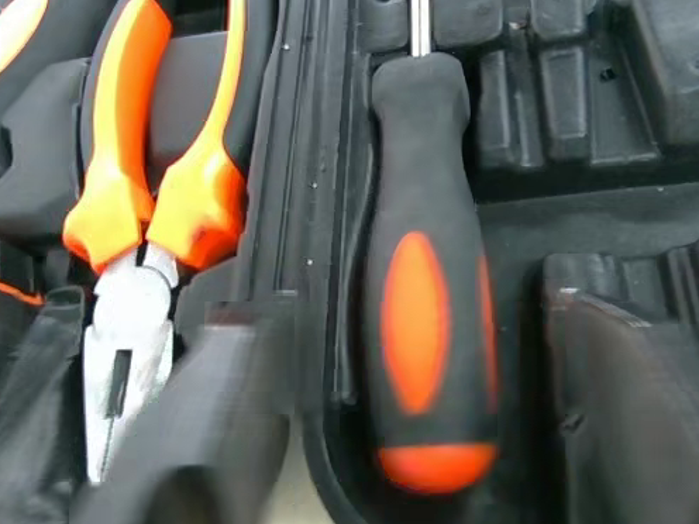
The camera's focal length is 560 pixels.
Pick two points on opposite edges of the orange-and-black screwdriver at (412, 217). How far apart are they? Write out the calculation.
True size ≈ 2.1 cm
Edge pixels: (373, 221), (475, 213)
Size in the image = sqrt((475 - 373)^2 + (221 - 213)^2) = 102 px
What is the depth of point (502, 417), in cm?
9.8
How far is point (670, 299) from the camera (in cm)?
9.6
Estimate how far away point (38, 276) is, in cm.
14.5
